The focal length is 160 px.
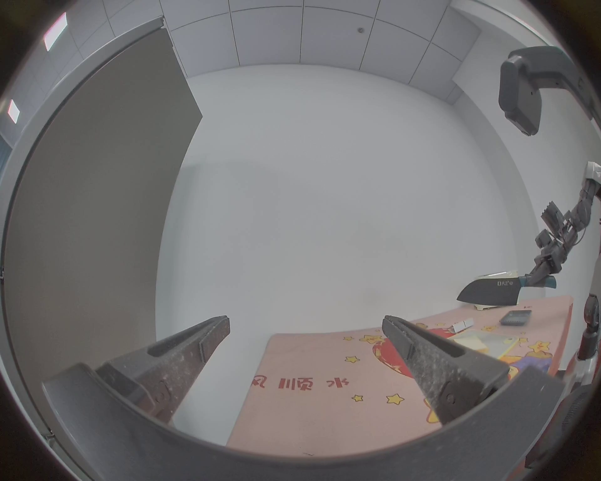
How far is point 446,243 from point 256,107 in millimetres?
1374

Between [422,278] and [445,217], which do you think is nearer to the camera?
[422,278]

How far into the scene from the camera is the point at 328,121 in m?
0.84

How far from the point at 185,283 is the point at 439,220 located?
51.01 inches

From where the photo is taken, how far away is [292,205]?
0.70 meters

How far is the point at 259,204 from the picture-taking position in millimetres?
693

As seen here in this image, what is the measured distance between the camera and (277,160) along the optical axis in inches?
29.56

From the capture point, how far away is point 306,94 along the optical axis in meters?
0.91

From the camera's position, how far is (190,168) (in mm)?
717

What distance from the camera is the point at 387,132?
2.840 ft

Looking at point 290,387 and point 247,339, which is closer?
point 290,387

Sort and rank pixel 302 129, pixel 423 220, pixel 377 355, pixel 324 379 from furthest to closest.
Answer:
pixel 302 129 → pixel 423 220 → pixel 377 355 → pixel 324 379

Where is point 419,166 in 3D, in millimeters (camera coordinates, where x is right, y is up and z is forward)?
(721, 445, 812)

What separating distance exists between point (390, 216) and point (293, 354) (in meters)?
0.70

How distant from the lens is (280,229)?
674mm

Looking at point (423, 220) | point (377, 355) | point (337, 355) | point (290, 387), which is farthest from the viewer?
point (423, 220)

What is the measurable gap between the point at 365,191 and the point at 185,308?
0.96 meters

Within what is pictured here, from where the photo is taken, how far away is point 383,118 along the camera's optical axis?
2.963 feet

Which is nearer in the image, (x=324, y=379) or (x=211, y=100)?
(x=324, y=379)

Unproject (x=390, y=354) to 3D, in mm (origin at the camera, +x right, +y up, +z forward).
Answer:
(234, -301, 344)

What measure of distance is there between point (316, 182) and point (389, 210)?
1.235ft

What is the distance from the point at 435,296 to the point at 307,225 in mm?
711

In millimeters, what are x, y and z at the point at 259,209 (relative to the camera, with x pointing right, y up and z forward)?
(-180, 128, 687)
